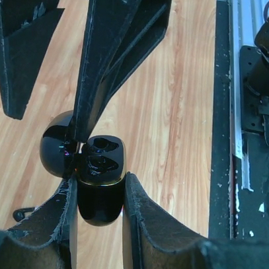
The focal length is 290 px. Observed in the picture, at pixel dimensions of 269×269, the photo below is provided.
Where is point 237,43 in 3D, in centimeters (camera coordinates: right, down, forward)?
(20.5, -18.2, 60.4)

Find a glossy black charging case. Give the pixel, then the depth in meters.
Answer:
(102, 193), 0.119 meters

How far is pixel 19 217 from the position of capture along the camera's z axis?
1.187 ft

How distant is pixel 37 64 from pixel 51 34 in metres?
0.021

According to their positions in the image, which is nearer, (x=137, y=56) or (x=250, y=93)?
(x=137, y=56)

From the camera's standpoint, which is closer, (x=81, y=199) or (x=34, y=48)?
(x=81, y=199)

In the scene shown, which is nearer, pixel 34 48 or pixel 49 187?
pixel 34 48

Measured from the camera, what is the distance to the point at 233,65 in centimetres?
56.9

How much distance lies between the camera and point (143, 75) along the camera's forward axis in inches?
20.92

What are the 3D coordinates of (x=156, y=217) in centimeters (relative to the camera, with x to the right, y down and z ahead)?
(0.7, 2.6, 9.0)

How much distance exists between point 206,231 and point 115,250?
12.7cm

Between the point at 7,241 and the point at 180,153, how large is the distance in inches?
16.87

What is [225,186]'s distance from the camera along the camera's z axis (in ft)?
1.448

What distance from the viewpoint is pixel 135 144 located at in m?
0.454

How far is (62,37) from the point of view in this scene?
556 millimetres

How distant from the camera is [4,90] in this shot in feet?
0.453

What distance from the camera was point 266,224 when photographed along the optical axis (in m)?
0.414

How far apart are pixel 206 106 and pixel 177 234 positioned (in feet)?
1.497
